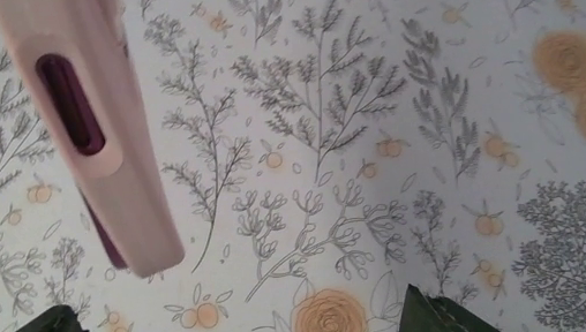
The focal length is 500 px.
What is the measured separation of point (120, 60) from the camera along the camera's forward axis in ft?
0.301

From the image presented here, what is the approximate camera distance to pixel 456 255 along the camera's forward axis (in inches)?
11.16

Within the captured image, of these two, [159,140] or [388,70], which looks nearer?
[159,140]

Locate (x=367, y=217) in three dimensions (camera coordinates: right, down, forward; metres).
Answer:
(0.041, 0.029, 0.284)

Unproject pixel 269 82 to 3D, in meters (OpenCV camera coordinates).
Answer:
(-0.015, -0.051, 0.301)

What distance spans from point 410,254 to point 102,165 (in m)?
0.226

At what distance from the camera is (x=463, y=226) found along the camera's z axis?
28.8cm

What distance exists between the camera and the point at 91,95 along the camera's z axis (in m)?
0.074

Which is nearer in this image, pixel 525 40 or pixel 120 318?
pixel 120 318

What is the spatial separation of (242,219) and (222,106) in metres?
0.069

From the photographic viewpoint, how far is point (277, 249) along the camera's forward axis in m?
0.275

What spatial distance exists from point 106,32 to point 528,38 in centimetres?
30.8

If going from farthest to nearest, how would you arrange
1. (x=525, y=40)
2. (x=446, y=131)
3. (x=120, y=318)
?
(x=525, y=40), (x=446, y=131), (x=120, y=318)

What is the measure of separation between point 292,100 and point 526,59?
0.150 m

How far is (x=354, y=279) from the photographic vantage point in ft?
0.901

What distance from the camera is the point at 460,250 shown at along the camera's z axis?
0.284 metres

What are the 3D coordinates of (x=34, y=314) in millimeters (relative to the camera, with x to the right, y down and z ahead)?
(-139, 79, 253)

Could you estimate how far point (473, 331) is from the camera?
7.8 centimetres

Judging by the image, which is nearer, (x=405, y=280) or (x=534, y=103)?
(x=405, y=280)

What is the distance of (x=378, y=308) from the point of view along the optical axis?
0.892ft

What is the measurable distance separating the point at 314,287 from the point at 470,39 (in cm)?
18.3

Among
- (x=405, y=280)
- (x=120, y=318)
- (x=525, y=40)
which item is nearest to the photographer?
(x=120, y=318)

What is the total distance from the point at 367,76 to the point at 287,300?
0.463 feet
